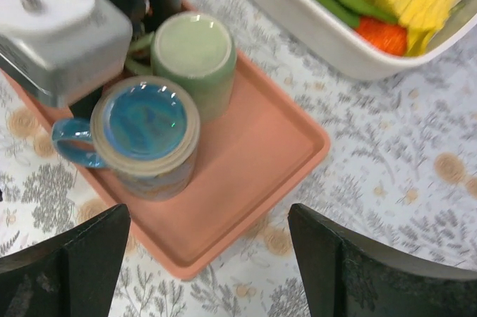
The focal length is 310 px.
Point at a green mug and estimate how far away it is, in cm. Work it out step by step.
Position in the image: (189, 45)
Edge pixels: (155, 32), (232, 87)
Apparent span = sqrt((232 - 155)^2 + (87 - 32)^2) = 95 px
Actual span: about 9.2 cm
Depth = focal length * actual span / apparent span = 310 * 9.2 / 95 = 30.0 cm
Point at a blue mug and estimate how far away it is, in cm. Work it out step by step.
Position in the image: (140, 133)
Edge pixels: (112, 171), (161, 77)
Apparent span = sqrt((161 - 112)^2 + (171 - 77)^2) = 106 px
Actual span: about 8.4 cm
Depth = focal length * actual span / apparent span = 310 * 8.4 / 106 = 24.6 cm
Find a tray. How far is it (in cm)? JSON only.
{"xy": [264, 144], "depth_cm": 35.8}
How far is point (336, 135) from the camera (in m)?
0.38
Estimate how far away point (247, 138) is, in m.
0.36
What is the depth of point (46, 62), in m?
0.10
